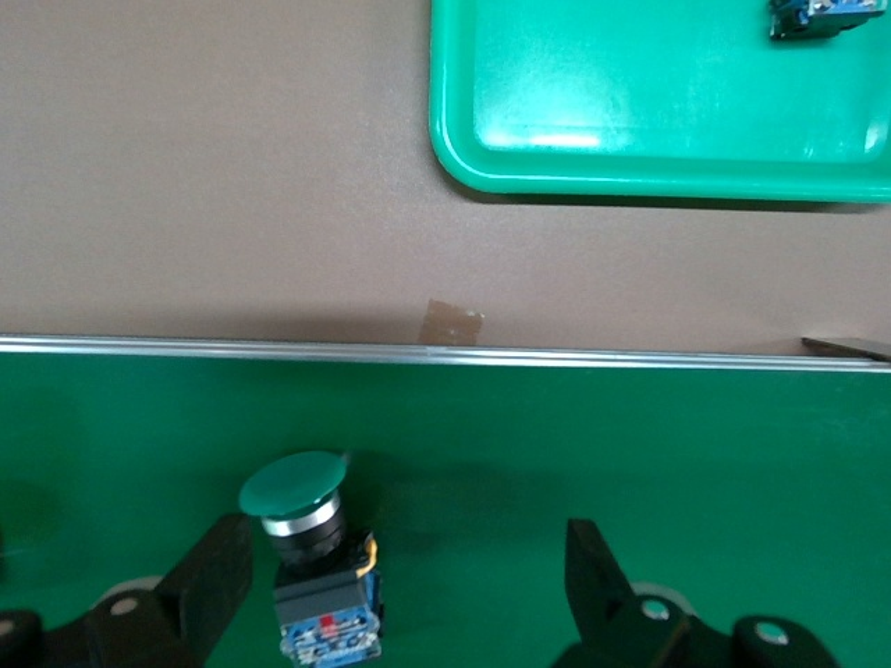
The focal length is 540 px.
Which horizontal direction in the image must a gripper holding the belt at [557, 433] go to deliver it to the green-capped button at [313, 558], left or right?
left
If the photo were flipped upside down, which of the green-capped button at [313, 558] or the belt at [557, 433] would end up nearer the top edge?
the green-capped button
With y measured downward from the top of the image, whose center has the higher y number, the green-capped button at [313, 558] or the belt at [557, 433]?
the green-capped button
